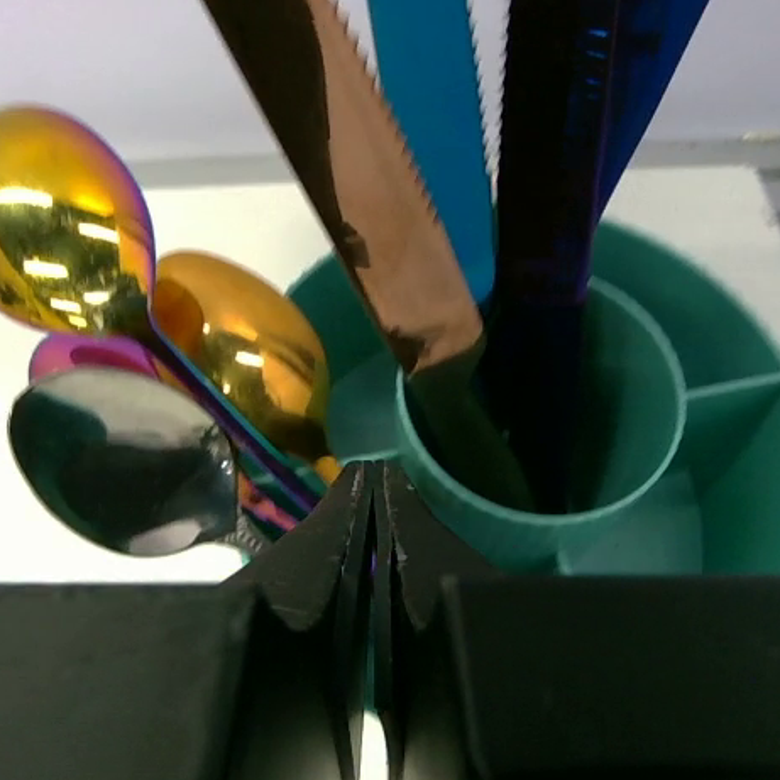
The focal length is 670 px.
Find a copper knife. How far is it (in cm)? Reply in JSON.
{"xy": [361, 200], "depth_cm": 11.2}
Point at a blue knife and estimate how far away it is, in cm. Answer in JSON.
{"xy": [428, 115], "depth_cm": 11.3}
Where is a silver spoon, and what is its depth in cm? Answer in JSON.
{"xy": [115, 462], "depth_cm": 12.0}
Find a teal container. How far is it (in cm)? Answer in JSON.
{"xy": [758, 488], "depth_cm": 18.1}
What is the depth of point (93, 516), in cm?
12.1
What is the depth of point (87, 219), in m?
0.127
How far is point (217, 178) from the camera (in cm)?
34.1
